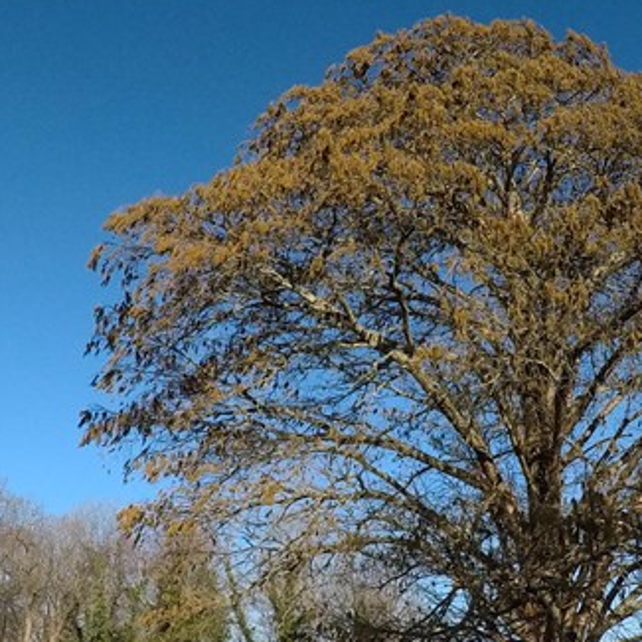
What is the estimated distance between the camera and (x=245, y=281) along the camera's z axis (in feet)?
58.3

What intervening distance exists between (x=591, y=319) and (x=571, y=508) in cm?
257

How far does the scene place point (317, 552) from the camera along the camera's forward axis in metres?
17.3

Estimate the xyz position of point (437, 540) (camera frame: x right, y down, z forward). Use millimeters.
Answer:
(1601, 3009, 16842)

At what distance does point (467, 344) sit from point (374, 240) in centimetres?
197

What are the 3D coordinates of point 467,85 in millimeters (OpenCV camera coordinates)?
(2044, -3266, 17540)

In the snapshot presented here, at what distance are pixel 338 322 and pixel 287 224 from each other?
1983mm

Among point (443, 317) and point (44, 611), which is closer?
point (443, 317)

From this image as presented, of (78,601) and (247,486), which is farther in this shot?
(78,601)

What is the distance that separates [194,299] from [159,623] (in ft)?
15.8

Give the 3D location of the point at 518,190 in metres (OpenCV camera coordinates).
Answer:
(2.90, -1.90, 18.28)

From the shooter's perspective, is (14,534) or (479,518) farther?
(14,534)

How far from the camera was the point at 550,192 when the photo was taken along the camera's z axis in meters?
18.1

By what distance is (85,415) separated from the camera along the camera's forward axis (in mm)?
18556

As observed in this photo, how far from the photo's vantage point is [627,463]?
17051mm

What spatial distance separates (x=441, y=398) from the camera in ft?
56.8

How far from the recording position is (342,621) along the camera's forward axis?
17.7 meters

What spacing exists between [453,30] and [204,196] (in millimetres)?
4701

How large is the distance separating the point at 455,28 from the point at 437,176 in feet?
12.2

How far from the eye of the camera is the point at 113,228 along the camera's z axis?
60.6ft

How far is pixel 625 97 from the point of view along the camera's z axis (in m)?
17.4
